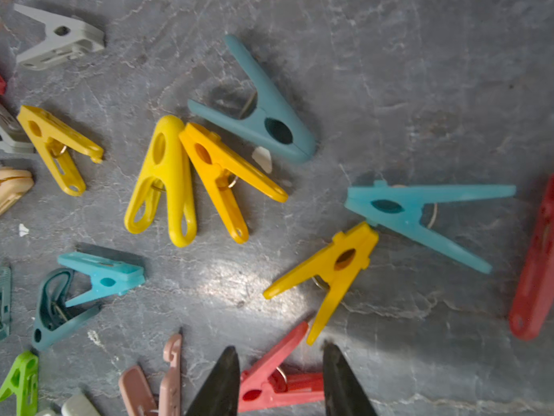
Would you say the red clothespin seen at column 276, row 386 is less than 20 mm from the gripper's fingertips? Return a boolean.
False
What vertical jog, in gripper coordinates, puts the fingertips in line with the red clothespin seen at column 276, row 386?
Down by 39 mm
